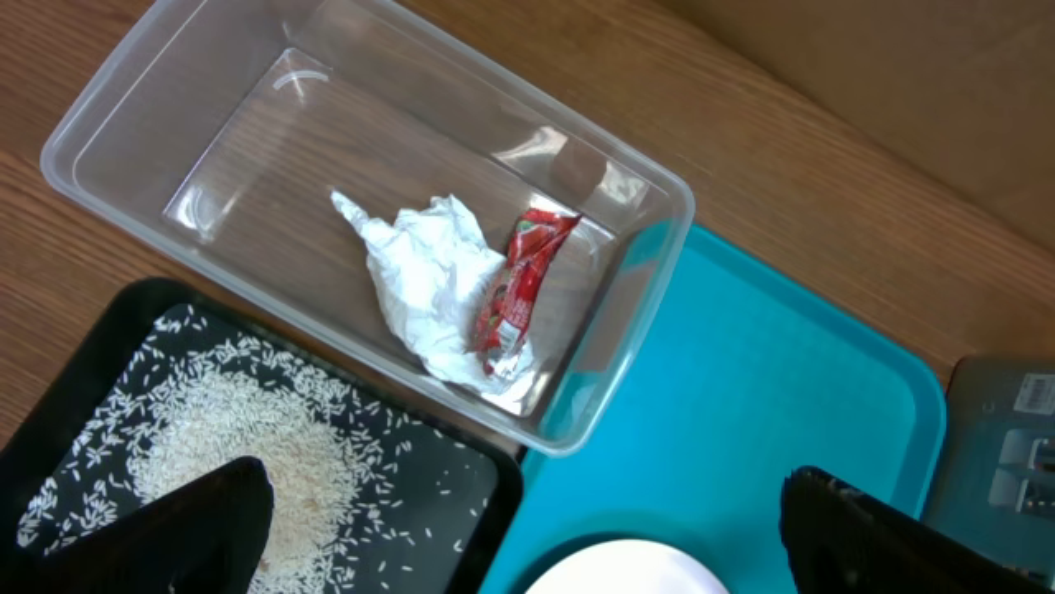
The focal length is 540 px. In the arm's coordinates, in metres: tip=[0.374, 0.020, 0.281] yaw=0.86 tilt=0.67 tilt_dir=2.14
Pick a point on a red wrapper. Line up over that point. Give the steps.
Red wrapper: pixel (544, 228)
Where the gripper would land: (436, 421)
Gap right in the image ≈ 0.071 m
Gap up in the image ≈ 0.138 m
Image right, in the arm's axes = (cos(yaw), sin(yaw)) = (cos(0.86), sin(0.86)) = (0.652, 0.758)
Image up, in the arm's axes = (-sin(yaw), cos(yaw)) = (-0.758, 0.652)
Move = gap right * image right + gap up * image up = 0.071 * (0.652, 0.758) + 0.138 * (-0.758, 0.652) = (-0.058, 0.144) m
Goal = tip + move = (0.374, 0.020) + (-0.058, 0.144) = (0.316, 0.164) m
Distance to move = sqrt((-0.058)^2 + 0.144^2) = 0.155 m
Lined up to begin with (within 0.02 m)? 0.155 >= 0.02, so no
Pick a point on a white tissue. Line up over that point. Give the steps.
White tissue: pixel (434, 264)
Where the gripper would land: (436, 421)
Gap right in the image ≈ -0.007 m
Gap up in the image ≈ 0.101 m
Image right, in the arm's axes = (cos(yaw), sin(yaw)) = (cos(0.86), sin(0.86)) = (0.652, 0.758)
Image up, in the arm's axes = (-sin(yaw), cos(yaw)) = (-0.758, 0.652)
Move = gap right * image right + gap up * image up = -0.007 * (0.652, 0.758) + 0.101 * (-0.758, 0.652) = (-0.081, 0.061) m
Goal = tip + move = (0.374, 0.020) + (-0.081, 0.061) = (0.293, 0.081) m
Distance to move = sqrt((-0.081)^2 + 0.061^2) = 0.101 m
Lined up to begin with (within 0.02 m)? 0.101 >= 0.02, so no
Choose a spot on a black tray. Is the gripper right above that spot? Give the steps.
Black tray: pixel (30, 459)
Where the gripper would land: (436, 421)
Gap right in the image ≈ -0.236 m
Gap up in the image ≈ -0.023 m
Image right, in the arm's axes = (cos(yaw), sin(yaw)) = (cos(0.86), sin(0.86)) = (0.652, 0.758)
Image up, in the arm's axes = (-sin(yaw), cos(yaw)) = (-0.758, 0.652)
Move = gap right * image right + gap up * image up = -0.236 * (0.652, 0.758) + (-0.023) * (-0.758, 0.652) = (-0.136, -0.194) m
Goal = tip + move = (0.374, 0.020) + (-0.136, -0.194) = (0.238, -0.174) m
Distance to move = sqrt((-0.136)^2 + (-0.194)^2) = 0.237 m
Lined up (within 0.02 m)? 0.237 >= 0.02, so no
